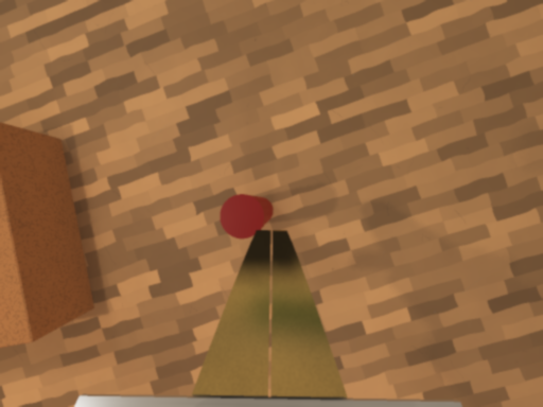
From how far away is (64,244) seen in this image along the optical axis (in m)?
0.221

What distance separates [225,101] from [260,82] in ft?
0.128

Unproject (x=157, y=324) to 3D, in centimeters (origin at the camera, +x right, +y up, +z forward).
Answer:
(-11.6, -12.4, 23.5)

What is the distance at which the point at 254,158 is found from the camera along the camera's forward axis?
0.742 ft

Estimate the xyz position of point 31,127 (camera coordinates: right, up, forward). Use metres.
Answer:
(-0.253, 0.080, 0.243)

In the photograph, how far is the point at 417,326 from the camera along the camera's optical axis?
0.217 metres

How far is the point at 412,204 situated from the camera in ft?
0.709

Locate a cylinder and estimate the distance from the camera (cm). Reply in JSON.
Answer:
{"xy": [245, 215], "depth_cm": 13.8}

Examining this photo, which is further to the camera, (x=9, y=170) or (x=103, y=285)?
(x=103, y=285)

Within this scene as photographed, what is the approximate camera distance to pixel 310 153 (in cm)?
22.2

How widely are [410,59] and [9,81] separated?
0.410 metres

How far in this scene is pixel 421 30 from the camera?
214mm

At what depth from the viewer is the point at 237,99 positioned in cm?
22.7

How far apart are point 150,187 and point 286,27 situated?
8.17 inches

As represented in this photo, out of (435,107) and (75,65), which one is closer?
(435,107)

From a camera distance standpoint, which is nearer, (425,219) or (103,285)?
(425,219)

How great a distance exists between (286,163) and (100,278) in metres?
0.226

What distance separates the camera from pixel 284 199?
22.4 centimetres
